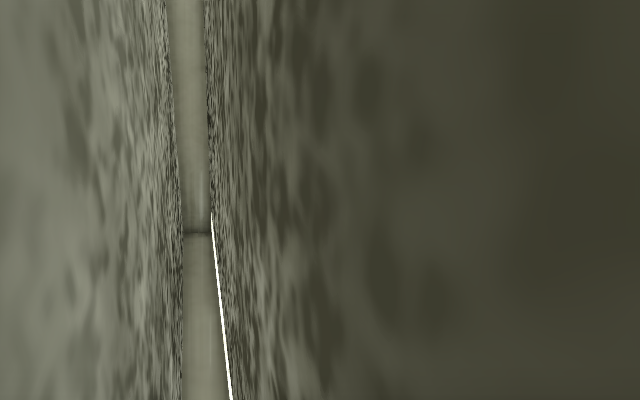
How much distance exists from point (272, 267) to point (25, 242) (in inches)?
5.80

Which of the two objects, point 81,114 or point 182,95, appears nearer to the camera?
point 81,114

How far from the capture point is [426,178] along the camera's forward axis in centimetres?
8.0

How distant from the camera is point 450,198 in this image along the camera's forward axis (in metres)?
0.073

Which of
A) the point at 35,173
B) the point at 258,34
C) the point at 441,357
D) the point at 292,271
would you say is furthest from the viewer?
the point at 258,34

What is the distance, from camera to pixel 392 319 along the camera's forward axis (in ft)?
0.321

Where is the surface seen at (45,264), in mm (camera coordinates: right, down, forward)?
(-102, 24, 147)

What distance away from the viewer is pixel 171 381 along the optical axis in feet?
2.076

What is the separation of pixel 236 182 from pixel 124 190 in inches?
6.25

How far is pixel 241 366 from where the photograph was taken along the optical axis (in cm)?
53.0

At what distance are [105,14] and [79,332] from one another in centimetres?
22.0

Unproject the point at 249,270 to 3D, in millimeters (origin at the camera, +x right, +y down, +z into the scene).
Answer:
(-69, 69, 383)

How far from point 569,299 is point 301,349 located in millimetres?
160

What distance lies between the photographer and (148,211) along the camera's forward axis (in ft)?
1.508

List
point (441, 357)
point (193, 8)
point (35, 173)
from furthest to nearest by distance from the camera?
point (193, 8) → point (35, 173) → point (441, 357)

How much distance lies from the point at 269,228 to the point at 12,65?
162 mm

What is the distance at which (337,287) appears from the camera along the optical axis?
0.447ft

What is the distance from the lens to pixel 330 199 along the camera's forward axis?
139 mm

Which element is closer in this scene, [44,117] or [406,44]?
[406,44]

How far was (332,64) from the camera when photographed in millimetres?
129

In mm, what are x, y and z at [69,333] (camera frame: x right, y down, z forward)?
(-107, 57, 169)

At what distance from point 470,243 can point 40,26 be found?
0.585 feet

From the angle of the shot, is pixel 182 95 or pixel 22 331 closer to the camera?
pixel 22 331
